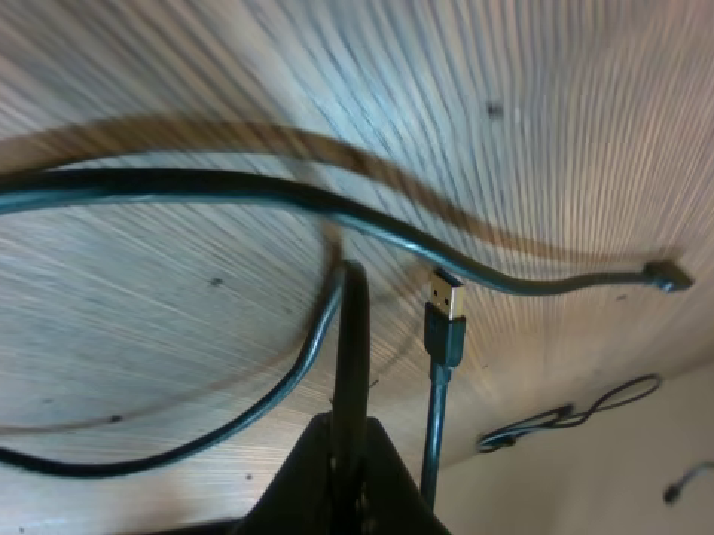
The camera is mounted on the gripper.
Next, the distance between pixel column 104, row 382 and pixel column 552, row 292. In millimetres, please. 168 mm
Next, the distance between pixel column 393, row 115 and pixel column 478, row 70. In millimetres, please. 18 mm
Next, the distance between pixel column 48, row 190 and pixel column 272, row 48. In millimetres, please. 43 mm
Compute the depth of pixel column 552, row 292 in camera coordinates. In millimetres, please. 198 mm
what is distance of pixel column 104, row 382 to the camera
In millimetres, please. 150 mm
